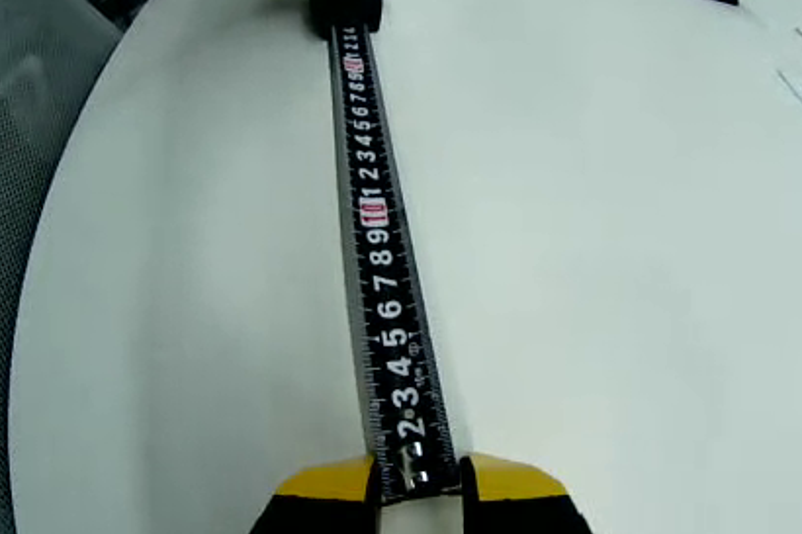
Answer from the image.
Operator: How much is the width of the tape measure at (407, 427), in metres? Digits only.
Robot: 0.024
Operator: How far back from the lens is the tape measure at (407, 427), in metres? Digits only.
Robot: 0.121
